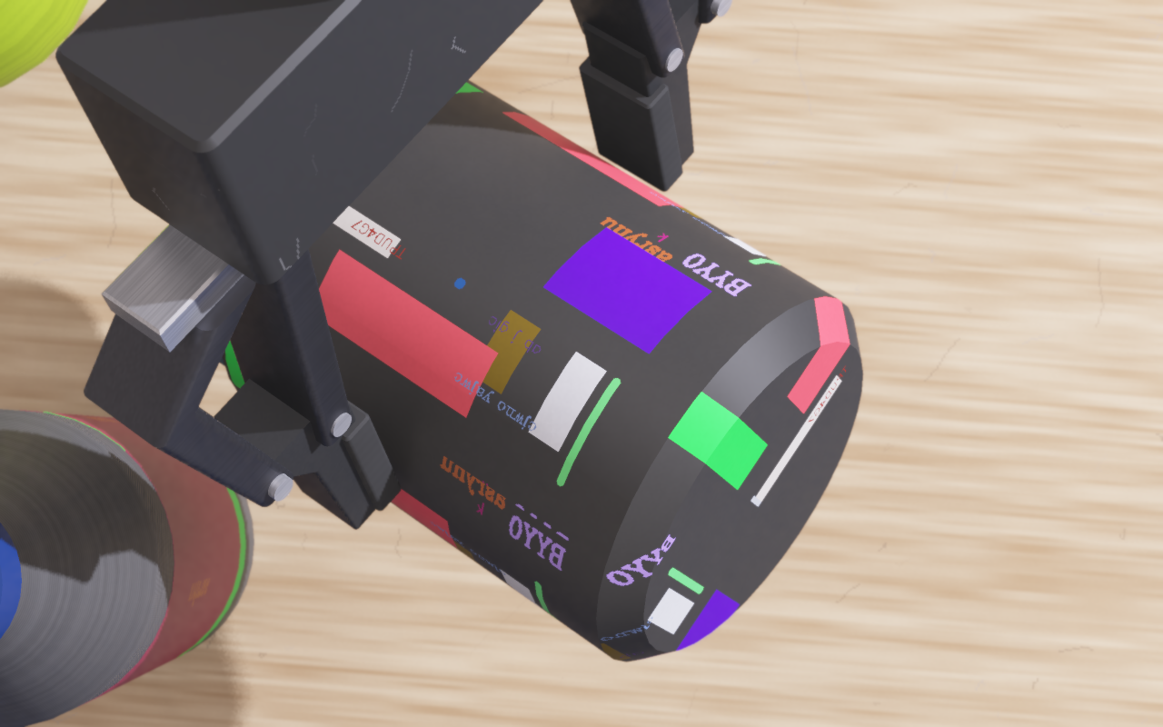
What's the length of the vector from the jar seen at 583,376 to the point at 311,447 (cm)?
About 4.9 centimetres
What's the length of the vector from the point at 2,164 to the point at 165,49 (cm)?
About 25.4 centimetres
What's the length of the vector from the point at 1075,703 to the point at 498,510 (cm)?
About 20.5 centimetres
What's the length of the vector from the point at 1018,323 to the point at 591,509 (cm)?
About 19.6 centimetres
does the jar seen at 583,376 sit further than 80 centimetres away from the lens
No
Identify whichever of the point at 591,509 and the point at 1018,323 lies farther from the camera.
The point at 1018,323
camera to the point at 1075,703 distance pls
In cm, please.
About 56.3 centimetres
